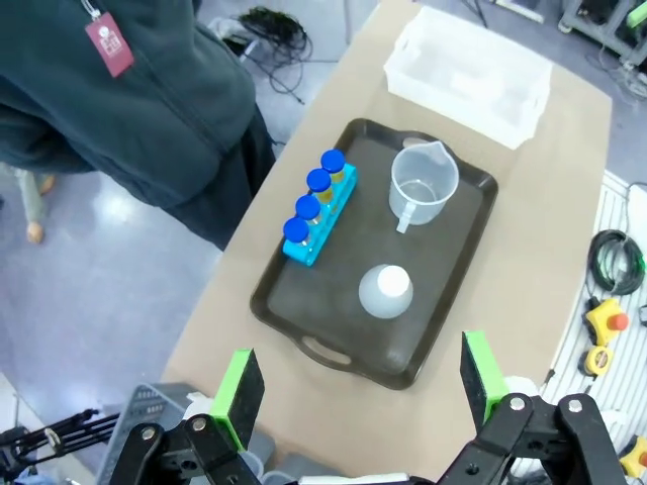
Pixel (602, 110) sits deeper in the scene than pixel (142, 404), by 0.137 metres.
Pixel (313, 342) and pixel (583, 409) differ in depth, and the closer of them is pixel (583, 409).
Pixel (136, 220) is at a depth of 1.659 metres.
The estimated depth of pixel (544, 374) from the camera is 0.526 metres.
The camera depth at pixel (296, 63) is 1.768 metres.
Between pixel (313, 342) and pixel (583, 409), the distance is 0.514 metres.
